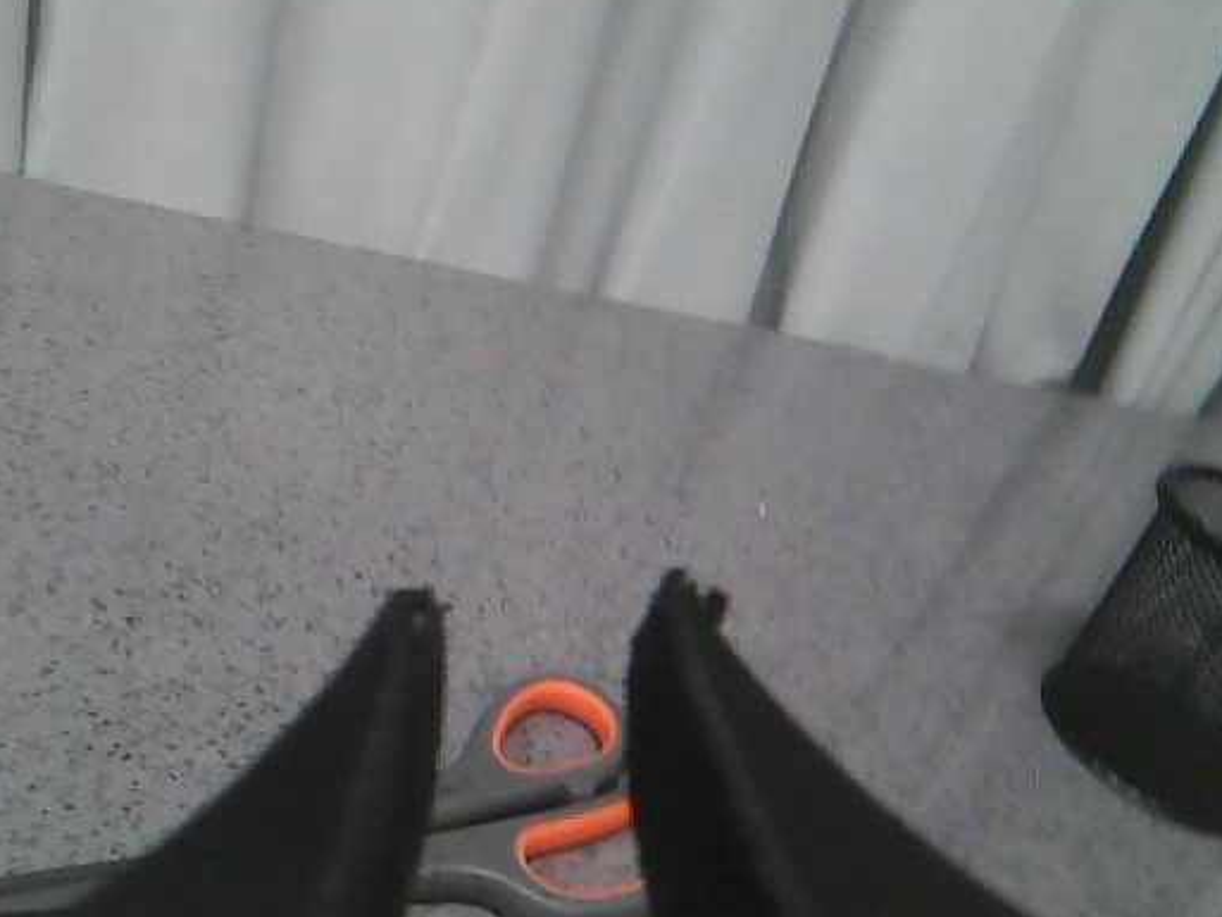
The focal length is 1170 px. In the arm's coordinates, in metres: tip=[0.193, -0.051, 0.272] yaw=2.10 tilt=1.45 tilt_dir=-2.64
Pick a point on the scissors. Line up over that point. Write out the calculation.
Scissors: at (506, 815)
Where the gripper would land: below the image
Offset right in the image: about 0.041 m
Offset up in the image: about 0.127 m
Image right, in the arm's axes = (cos(yaw), sin(yaw)) = (cos(2.10), sin(2.10)) = (-0.505, 0.863)
Image up, in the arm's axes = (-sin(yaw), cos(yaw)) = (-0.863, -0.505)
Move = offset right * image right + offset up * image up = 0.041 * (-0.505, 0.863) + 0.127 * (-0.863, -0.505) = (-0.130, -0.029) m
Goal = tip + move = (0.193, -0.051) + (-0.130, -0.029) = (0.063, -0.080) m
Distance to move = sqrt((-0.130)^2 + (-0.029)^2) = 0.133 m
Lined up before the move (within 0.02 m)? 0.133 >= 0.02, so no
